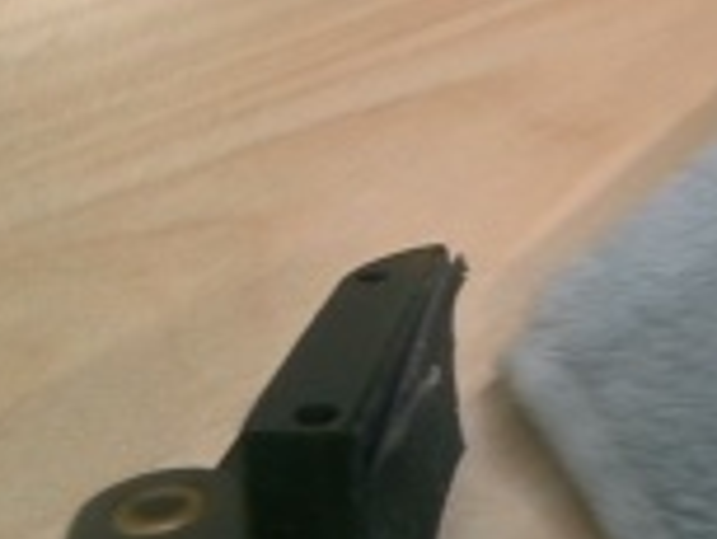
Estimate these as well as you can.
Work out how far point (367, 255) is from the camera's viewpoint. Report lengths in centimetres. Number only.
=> 14.1
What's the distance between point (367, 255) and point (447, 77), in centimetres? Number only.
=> 3.6
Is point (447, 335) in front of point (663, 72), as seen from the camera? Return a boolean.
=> true
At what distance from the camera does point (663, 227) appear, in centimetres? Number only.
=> 13.6
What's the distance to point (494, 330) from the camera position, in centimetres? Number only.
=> 13.6
